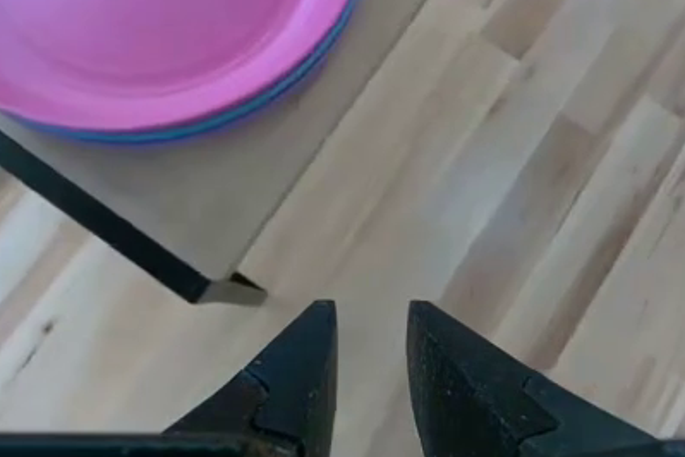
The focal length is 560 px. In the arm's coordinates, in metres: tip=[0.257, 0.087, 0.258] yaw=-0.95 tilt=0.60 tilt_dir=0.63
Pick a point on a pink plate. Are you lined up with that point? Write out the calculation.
Pink plate: pixel (112, 24)
Spot straight below the gripper: (348, 359)
Gap right in the picture ≈ -0.101 m
Gap up in the picture ≈ 0.132 m
Picture right, in the arm's axes = (cos(yaw), sin(yaw)) = (cos(-0.95), sin(-0.95)) = (0.582, -0.813)
Picture up, in the arm's axes = (-sin(yaw), cos(yaw)) = (0.813, 0.582)
Move = gap right × picture right + gap up × picture up = -0.101 × (0.582, -0.813) + 0.132 × (0.813, 0.582) = (0.049, 0.159) m
New position = tip + move = (0.257, 0.087) + (0.049, 0.159) = (0.306, 0.246) m
Distance to move = √(0.049² + 0.159²) = 0.166 m
Lined up (within 0.02 m)? 0.166 ≥ 0.02, so no
